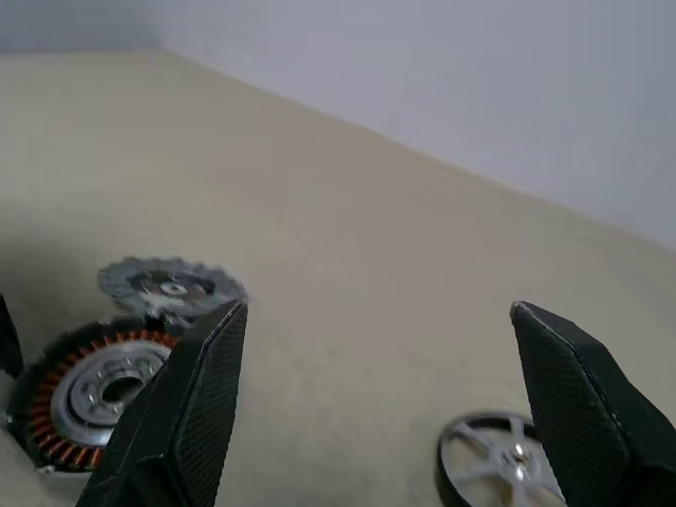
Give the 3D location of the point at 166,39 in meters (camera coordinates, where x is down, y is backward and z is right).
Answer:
(-0.434, -0.842, -0.339)

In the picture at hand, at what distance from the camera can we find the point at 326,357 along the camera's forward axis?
25.3 centimetres

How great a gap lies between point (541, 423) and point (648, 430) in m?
0.03

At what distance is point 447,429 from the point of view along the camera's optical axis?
8.43 inches

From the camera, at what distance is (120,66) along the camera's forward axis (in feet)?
2.58

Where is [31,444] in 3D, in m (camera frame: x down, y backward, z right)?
(0.079, -0.171, -0.125)

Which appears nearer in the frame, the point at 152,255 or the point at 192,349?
the point at 192,349

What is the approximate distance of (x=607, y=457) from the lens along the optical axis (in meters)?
0.07

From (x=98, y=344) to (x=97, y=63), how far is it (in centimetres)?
75.9

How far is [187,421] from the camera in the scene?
67 millimetres

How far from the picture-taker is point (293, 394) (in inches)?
8.88

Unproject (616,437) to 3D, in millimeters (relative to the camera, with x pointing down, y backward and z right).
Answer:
(28, -64, 44)

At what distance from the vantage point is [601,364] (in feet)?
0.24

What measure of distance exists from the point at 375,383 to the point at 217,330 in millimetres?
172

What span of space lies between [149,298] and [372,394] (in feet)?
0.47

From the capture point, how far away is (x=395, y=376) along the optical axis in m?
0.25

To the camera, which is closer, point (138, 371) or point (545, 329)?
point (545, 329)

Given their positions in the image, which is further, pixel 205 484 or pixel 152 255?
pixel 152 255

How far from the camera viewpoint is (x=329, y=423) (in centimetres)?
21.5

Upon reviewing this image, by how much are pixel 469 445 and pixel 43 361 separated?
0.21 meters

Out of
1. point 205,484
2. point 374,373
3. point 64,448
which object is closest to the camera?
point 205,484

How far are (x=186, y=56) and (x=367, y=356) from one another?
2.638 feet

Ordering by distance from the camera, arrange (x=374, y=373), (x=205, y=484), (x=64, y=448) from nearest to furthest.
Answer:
(x=205, y=484) < (x=64, y=448) < (x=374, y=373)
